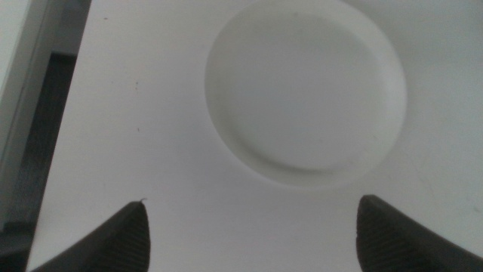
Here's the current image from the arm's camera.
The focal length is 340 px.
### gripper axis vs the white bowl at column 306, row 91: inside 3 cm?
no

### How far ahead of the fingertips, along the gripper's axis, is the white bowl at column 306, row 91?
Approximately 22.5 cm.

